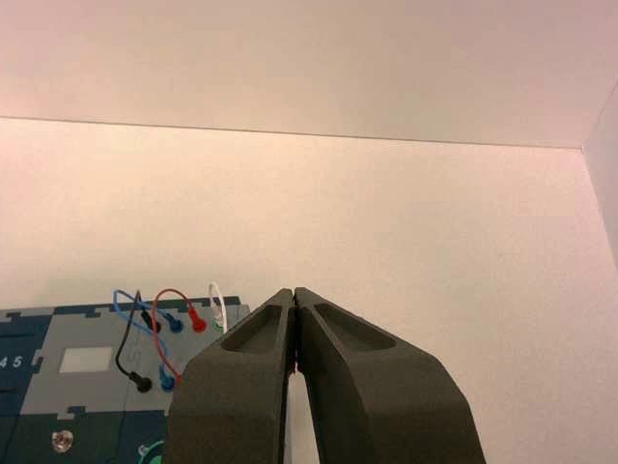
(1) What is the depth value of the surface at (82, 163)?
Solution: approximately 66.3 centimeters
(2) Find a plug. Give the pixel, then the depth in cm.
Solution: (145, 384), 35.0 centimeters
